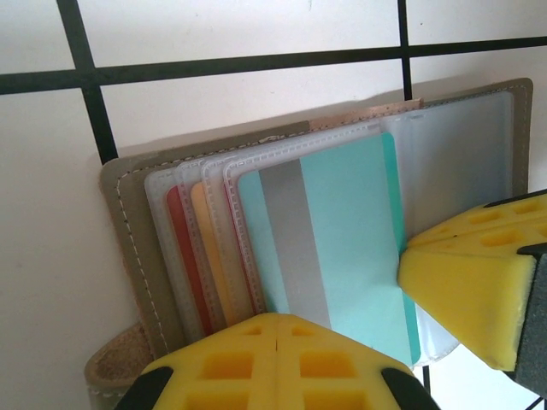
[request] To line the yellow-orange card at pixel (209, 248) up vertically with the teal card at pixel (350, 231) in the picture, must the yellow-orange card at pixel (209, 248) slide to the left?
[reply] no
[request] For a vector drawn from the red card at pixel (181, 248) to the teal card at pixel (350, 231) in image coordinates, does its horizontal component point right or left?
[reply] right
